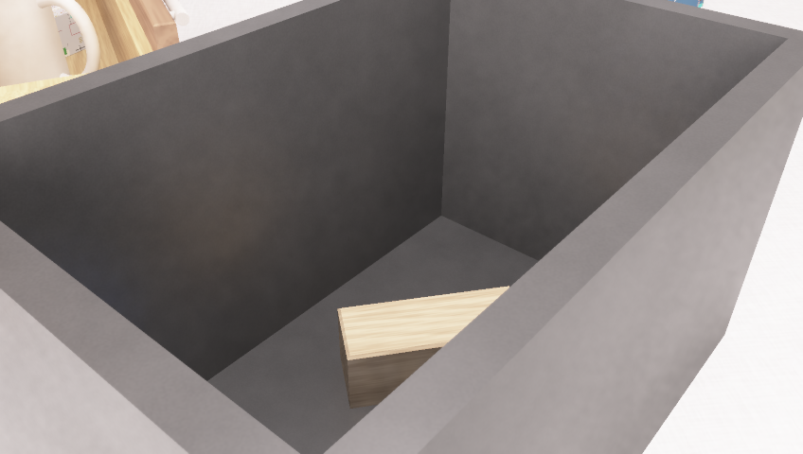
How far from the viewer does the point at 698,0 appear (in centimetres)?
62.8

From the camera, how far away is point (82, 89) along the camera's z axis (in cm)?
26.1

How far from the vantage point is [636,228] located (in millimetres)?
193

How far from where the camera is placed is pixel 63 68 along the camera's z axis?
57.4 cm

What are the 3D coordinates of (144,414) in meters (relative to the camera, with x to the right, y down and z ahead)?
(-0.050, 0.036, 0.142)

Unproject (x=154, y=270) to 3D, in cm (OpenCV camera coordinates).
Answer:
(-10.6, 1.9, 31.6)

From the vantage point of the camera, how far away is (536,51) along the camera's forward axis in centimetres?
38.6

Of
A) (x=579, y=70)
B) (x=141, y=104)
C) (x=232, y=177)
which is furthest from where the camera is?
(x=579, y=70)

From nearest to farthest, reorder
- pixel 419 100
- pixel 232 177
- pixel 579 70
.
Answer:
pixel 232 177 < pixel 579 70 < pixel 419 100

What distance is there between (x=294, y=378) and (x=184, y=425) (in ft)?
0.774

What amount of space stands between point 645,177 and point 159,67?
18.2 cm

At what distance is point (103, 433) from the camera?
170 mm

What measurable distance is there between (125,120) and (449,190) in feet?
0.791

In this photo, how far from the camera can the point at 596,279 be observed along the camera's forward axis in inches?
7.06

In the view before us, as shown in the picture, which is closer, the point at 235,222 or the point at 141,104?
the point at 141,104

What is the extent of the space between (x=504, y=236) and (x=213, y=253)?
0.640 feet

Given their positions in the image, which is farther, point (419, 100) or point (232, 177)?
point (419, 100)

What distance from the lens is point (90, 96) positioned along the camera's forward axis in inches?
10.31

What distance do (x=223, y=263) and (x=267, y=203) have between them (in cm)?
3.5

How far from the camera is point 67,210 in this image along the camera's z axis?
0.894 feet

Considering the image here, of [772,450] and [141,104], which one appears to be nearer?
[141,104]

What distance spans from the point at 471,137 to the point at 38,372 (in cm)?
30.4

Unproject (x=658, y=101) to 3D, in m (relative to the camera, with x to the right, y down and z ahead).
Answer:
(0.124, -0.060, 0.354)
